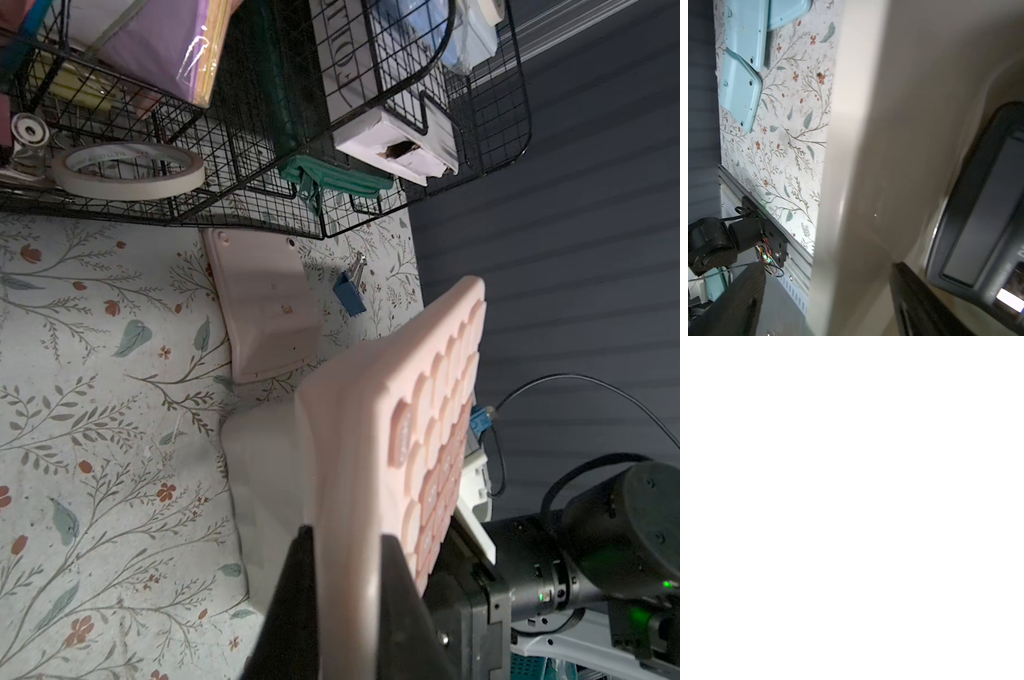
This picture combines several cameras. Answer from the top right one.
What up/down adjustment of the end effector, in its own frame, centers it on the black calculator at x=1019, y=218? Measure in cm. Tell me briefly. Answer: 1.8 centimeters up in the wrist view.
How far must you still advance to be level with the black calculator at x=1019, y=218? Measure in cm. Tell me briefly. Answer: About 1.7 centimeters along the axis.
How far is the black calculator at x=1019, y=218 displaced sideways from the gripper fingers? Measure in cm. Answer in a sentence. Answer: My estimate is 10.3 centimeters to the right.
